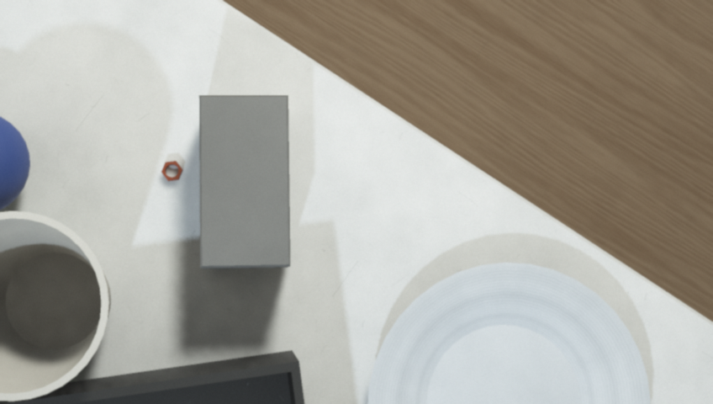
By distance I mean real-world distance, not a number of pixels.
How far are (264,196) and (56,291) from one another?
0.124m

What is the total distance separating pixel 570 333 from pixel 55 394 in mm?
261

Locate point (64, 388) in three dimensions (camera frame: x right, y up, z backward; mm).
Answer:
(-138, -88, -496)

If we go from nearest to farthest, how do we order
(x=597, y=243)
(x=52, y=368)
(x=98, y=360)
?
(x=52, y=368), (x=98, y=360), (x=597, y=243)

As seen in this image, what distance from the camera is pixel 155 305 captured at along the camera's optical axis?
54.0 centimetres

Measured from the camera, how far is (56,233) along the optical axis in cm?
45.7

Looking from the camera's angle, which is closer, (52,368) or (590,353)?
(52,368)

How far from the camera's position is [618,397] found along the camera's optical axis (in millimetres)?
548

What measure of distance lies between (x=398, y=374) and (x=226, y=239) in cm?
11.7

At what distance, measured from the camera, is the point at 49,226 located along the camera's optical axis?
0.443 meters

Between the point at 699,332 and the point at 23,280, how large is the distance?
357mm

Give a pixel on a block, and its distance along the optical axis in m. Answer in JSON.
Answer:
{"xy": [244, 182], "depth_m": 0.495}

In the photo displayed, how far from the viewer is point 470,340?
21.71 inches

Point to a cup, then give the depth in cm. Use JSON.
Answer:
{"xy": [46, 305], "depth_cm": 53.0}

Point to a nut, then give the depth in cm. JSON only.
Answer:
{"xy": [166, 166], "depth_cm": 54.1}

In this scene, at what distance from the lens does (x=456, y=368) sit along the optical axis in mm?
550

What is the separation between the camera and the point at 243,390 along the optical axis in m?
0.538

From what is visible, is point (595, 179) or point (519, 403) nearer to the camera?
point (519, 403)

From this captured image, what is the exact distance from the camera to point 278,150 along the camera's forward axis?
49.7 cm

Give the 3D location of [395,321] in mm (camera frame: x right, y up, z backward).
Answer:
(20, -61, -534)
